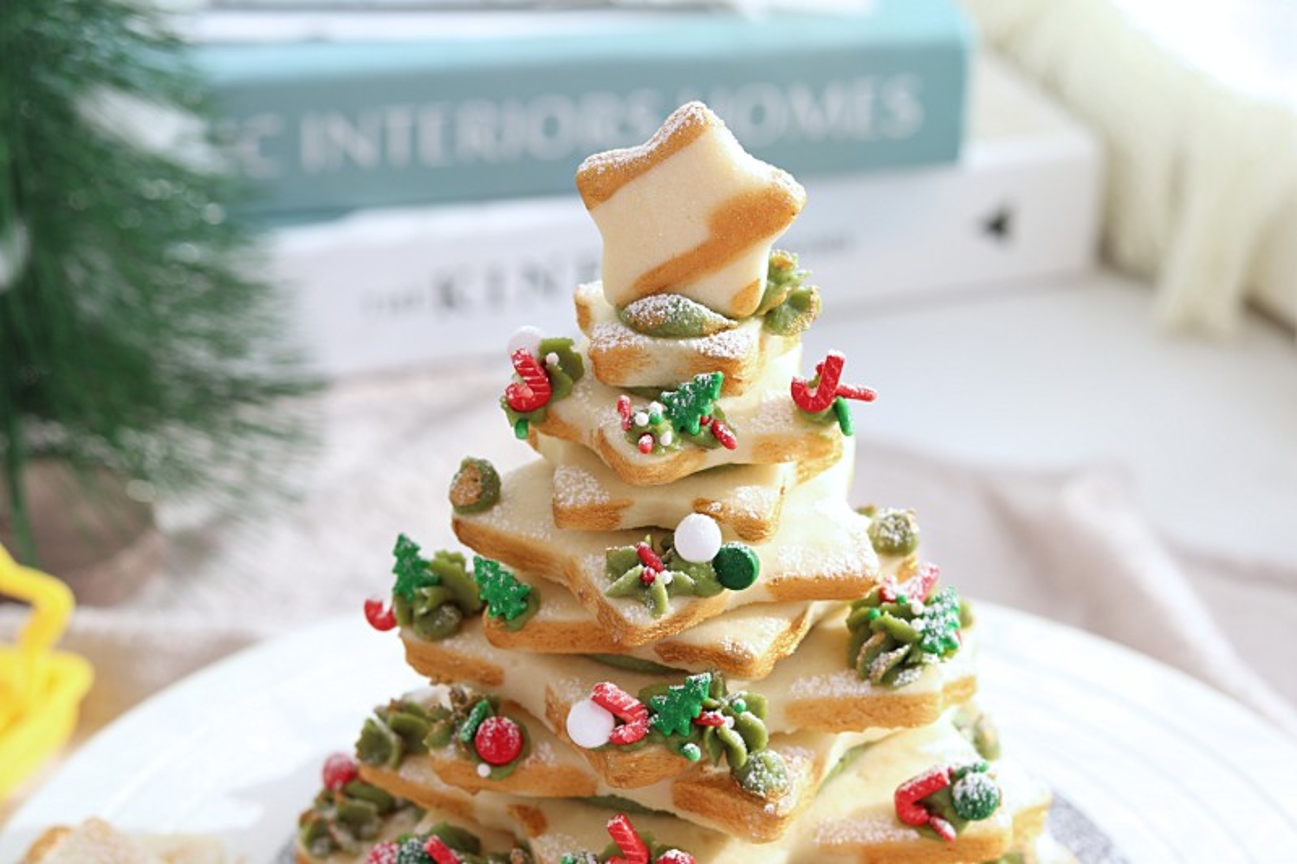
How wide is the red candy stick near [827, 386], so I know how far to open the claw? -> approx. 0.009 metres
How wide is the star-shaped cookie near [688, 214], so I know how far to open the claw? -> approx. 0.038 metres
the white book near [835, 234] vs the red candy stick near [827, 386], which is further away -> the white book
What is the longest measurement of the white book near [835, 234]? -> approx. 0.294 metres
